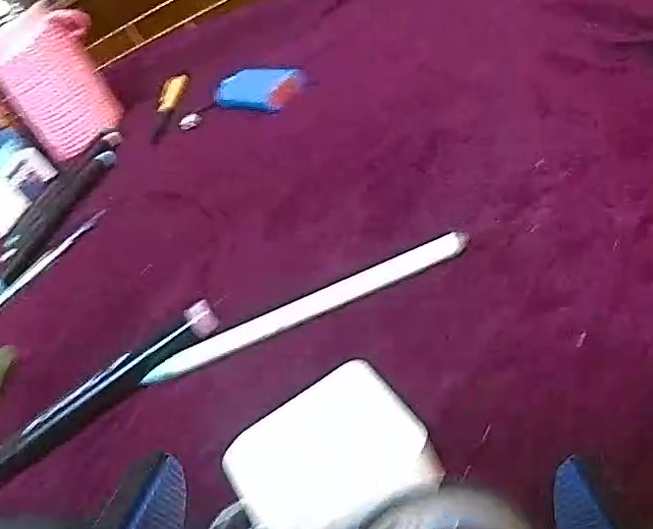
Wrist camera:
camera range to point <321, 38> (inches):
19.3
d_depth(point <38, 239>, point <382, 418>) (inches):
10.4
range to point <324, 526> (inches):
6.3
point <29, 328> vs point <448, 243> closest:
point <448, 243>
point <248, 165> camera range (inches):
14.9
straight-line distance point <29, 328> to point <382, 418> (inches):
10.9
